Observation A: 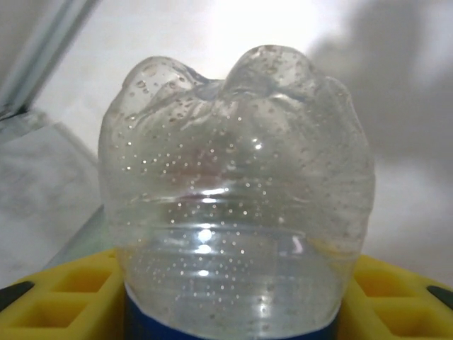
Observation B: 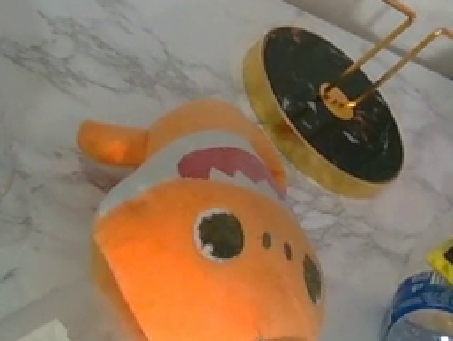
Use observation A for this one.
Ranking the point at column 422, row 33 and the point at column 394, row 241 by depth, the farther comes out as the point at column 394, row 241.
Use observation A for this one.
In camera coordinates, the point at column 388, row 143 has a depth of 40.0 cm.
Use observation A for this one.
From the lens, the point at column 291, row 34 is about 36.4 cm away.
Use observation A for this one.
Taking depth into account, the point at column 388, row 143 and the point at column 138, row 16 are 40.5 cm apart.
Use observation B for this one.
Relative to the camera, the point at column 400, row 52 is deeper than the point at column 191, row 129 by 39.9 cm.
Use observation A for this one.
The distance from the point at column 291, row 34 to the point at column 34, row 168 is 43.0 cm.
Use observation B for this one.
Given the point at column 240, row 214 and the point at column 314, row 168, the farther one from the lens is the point at column 314, row 168.
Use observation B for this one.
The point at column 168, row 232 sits 27.7 cm from the camera.
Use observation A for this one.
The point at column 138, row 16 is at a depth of 39.5 cm.
